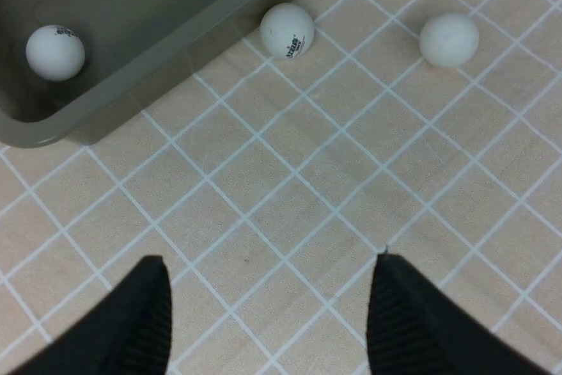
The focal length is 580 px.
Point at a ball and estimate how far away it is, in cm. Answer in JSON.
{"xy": [448, 39], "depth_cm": 39.9}
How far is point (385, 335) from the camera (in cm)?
10.3
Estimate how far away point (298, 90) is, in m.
0.429
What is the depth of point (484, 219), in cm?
38.6
